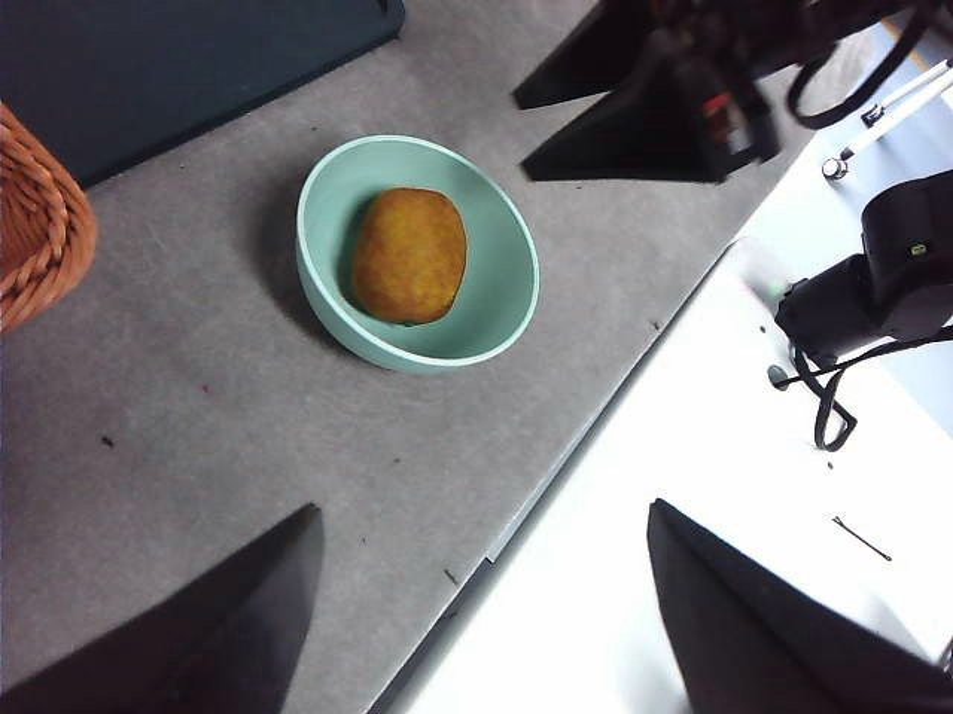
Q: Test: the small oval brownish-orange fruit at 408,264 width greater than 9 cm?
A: No.
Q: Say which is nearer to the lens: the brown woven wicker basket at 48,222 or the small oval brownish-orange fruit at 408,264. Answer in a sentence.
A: The brown woven wicker basket is nearer.
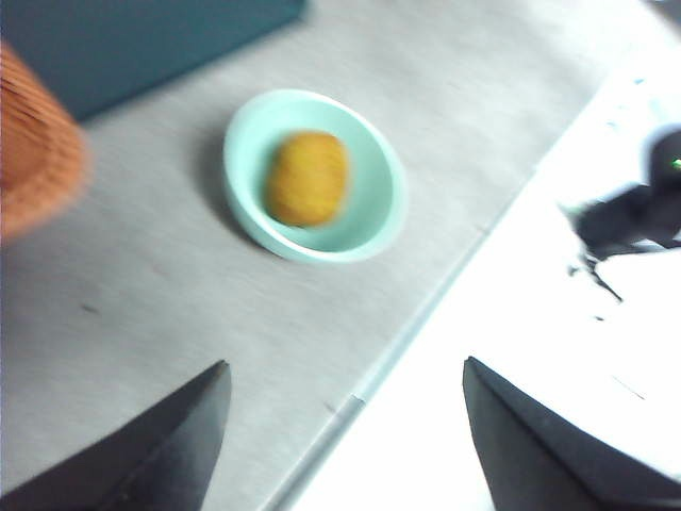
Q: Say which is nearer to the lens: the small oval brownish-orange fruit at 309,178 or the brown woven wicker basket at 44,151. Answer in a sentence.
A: The brown woven wicker basket is nearer.
